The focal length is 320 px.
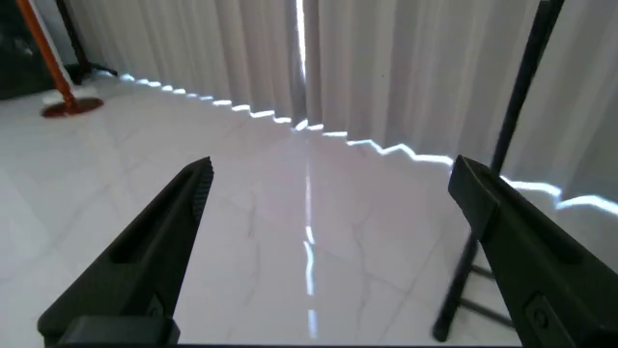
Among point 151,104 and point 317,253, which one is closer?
point 317,253

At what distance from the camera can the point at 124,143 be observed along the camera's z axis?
5.664 feet

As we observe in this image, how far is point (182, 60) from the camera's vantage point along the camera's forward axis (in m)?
2.24

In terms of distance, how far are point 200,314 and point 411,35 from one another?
1.28 metres

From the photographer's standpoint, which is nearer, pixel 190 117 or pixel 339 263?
pixel 339 263

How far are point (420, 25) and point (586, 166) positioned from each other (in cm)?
80.8

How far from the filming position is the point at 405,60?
4.397 ft

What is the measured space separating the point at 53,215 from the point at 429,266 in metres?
1.41

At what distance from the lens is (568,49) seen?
1.02 meters

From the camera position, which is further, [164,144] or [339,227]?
[164,144]

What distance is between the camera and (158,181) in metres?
1.40

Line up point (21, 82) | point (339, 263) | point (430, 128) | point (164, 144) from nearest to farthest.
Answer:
point (339, 263) < point (430, 128) < point (164, 144) < point (21, 82)

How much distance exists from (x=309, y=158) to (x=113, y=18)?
2167mm

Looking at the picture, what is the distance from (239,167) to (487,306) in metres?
1.12

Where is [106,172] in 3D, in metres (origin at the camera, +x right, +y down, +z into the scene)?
(-0.957, -0.024, 1.480)

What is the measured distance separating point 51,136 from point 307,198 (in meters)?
1.66

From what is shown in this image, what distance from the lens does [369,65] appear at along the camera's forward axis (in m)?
1.44

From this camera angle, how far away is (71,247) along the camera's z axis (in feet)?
3.52

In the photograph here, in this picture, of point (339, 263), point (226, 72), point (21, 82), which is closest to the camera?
point (339, 263)

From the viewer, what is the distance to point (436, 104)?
1353mm

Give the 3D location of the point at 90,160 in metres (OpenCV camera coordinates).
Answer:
(-1.108, -0.085, 1.582)

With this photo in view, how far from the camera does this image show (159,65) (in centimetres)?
244.4

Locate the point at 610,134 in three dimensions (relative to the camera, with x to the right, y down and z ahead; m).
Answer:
(1.033, -0.146, 1.053)
